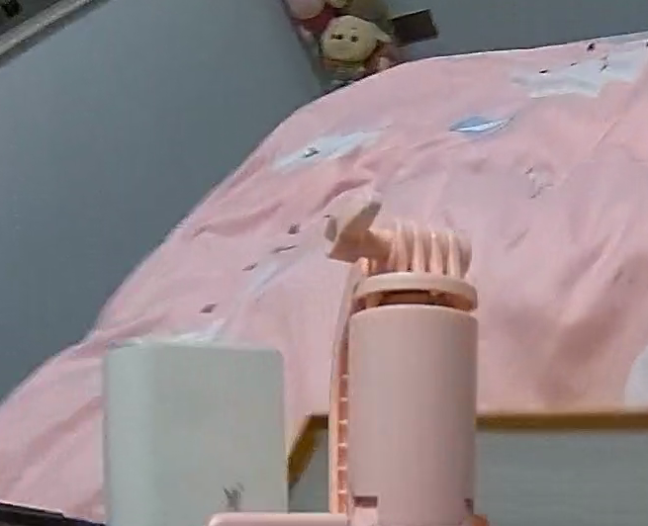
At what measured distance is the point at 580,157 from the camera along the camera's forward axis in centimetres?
60.3

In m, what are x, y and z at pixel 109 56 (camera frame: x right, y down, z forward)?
(-0.542, -0.525, 1.756)

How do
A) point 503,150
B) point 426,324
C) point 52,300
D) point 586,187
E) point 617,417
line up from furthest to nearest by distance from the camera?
point 52,300, point 503,150, point 586,187, point 617,417, point 426,324

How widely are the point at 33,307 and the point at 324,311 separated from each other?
1208mm

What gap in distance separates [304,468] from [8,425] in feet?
1.437

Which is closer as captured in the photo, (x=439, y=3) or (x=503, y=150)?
(x=503, y=150)

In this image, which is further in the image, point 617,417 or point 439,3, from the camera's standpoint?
point 439,3

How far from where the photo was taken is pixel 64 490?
1.851ft

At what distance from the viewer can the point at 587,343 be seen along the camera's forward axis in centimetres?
41.9

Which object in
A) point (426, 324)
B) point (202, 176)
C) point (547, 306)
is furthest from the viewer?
point (202, 176)

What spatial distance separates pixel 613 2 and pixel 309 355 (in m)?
1.672

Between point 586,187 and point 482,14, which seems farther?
point 482,14

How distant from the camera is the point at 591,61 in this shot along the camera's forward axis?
834 mm

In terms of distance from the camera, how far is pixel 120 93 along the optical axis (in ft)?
5.828

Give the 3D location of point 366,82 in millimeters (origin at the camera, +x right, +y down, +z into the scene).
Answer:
(59, -270, 1080)

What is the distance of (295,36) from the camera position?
7.474 feet

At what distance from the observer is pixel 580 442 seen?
0.303 meters

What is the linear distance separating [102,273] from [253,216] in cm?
95.0

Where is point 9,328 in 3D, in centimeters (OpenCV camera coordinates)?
(-68.4, 12.2, 149.6)

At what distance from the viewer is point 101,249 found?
1701mm

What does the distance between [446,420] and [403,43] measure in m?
2.179

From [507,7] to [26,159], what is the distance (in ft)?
4.323

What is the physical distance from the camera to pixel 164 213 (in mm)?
1869
